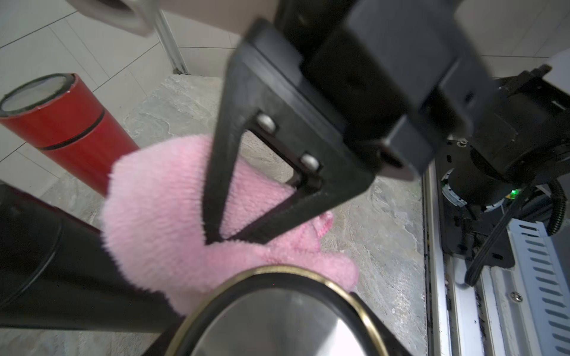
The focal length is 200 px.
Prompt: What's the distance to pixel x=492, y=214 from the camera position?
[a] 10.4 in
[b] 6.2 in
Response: a

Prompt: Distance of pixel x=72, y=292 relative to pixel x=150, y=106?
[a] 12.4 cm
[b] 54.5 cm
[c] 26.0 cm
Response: b

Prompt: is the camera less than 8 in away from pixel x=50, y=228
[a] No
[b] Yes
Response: b

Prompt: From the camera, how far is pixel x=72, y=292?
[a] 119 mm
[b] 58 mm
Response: a

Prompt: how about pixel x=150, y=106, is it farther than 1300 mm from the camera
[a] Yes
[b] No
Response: b

